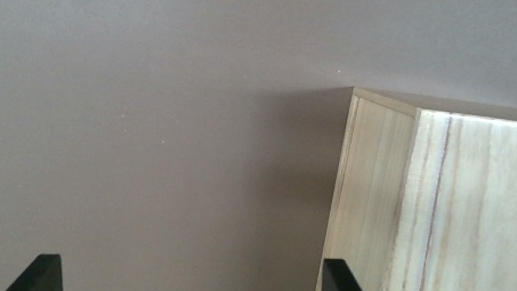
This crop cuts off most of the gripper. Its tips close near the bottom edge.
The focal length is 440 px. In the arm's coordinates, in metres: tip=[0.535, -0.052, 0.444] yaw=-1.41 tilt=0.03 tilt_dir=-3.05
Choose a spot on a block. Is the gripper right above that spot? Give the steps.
Block: at (457, 217)
Where the gripper would land: (214, 122)
Gap right in the image ≈ 0.229 m
Gap up in the image ≈ -0.066 m
Image right, in the arm's axes = (cos(yaw), sin(yaw)) = (cos(-1.41), sin(-1.41)) = (0.160, -0.987)
Image up, in the arm's axes = (-sin(yaw), cos(yaw)) = (0.987, 0.160)
Move = gap right * image right + gap up * image up = 0.229 * (0.160, -0.987) + (-0.066) * (0.987, 0.160) = (-0.029, -0.237) m
Goal = tip + move = (0.535, -0.052) + (-0.029, -0.237) = (0.506, -0.289) m
Length of the move = sqrt((-0.029)^2 + (-0.237)^2) = 0.239 m
Lined up (within 0.02 m)? 0.239 >= 0.02, so no
